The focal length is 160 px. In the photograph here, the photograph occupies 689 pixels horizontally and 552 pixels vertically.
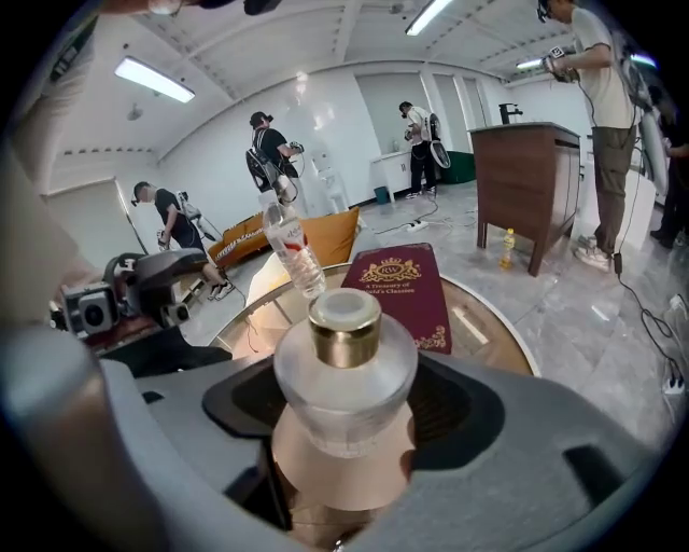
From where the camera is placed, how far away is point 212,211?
2.638 meters

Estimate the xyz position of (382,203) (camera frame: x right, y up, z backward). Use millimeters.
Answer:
(690, 1322, -2887)

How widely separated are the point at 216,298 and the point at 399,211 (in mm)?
2735

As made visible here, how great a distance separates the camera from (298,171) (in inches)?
104.92

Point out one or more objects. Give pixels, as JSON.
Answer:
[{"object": "frosted glass bottle", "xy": [345, 371]}]

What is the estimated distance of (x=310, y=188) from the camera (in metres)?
2.858

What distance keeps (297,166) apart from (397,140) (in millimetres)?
2017

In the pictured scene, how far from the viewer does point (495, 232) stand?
3.414ft

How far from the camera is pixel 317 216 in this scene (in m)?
3.156

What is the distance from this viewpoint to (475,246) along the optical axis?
3.308 ft

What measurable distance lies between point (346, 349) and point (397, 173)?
314.1 centimetres

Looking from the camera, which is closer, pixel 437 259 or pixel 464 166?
pixel 437 259

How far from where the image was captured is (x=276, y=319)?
1.387 ft

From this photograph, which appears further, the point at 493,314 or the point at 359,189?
the point at 359,189

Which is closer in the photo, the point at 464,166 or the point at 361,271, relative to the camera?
the point at 361,271

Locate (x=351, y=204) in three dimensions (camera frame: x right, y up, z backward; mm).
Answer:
(110, 1397, -3140)

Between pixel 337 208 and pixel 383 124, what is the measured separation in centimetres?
193.5

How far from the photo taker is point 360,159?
2712 millimetres
